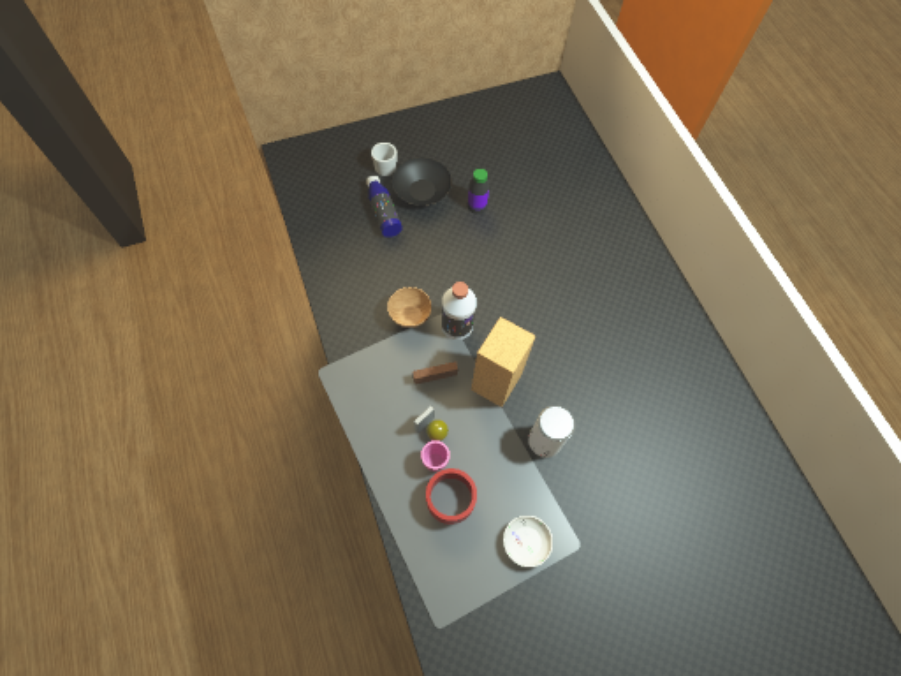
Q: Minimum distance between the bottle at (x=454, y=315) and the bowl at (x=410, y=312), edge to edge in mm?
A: ~23 mm
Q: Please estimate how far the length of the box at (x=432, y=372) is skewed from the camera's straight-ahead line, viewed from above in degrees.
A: ~72 deg
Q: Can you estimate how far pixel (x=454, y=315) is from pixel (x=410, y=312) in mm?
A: ~147 mm
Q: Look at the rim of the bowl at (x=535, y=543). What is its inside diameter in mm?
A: ~84 mm
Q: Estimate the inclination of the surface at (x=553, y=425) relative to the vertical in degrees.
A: ~89 deg
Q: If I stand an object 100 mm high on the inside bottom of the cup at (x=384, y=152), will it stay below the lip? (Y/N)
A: N
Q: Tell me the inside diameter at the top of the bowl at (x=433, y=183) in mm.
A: ~135 mm
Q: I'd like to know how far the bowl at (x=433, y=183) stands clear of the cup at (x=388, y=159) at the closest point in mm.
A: ~14 mm
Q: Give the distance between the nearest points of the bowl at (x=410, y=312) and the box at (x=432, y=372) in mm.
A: ~92 mm
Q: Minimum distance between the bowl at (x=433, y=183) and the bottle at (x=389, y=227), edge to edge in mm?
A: ~14 mm
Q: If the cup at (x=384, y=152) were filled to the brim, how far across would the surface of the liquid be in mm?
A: ~49 mm
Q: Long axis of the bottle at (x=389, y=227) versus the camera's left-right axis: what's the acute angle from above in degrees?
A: ~70 deg
